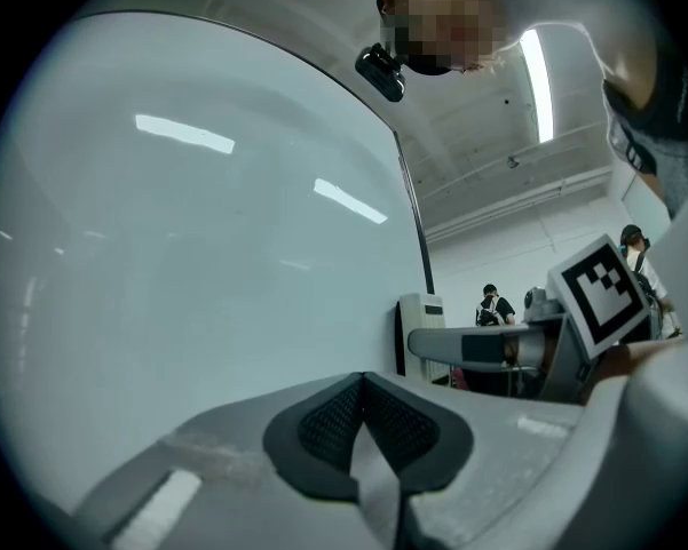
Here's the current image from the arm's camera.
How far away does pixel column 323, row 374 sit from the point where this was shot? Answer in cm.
14
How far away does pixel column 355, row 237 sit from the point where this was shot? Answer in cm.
21
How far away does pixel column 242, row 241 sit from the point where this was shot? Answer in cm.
13
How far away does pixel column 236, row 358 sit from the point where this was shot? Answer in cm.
11
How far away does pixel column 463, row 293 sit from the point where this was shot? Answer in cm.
251
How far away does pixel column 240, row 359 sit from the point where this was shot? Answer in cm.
11
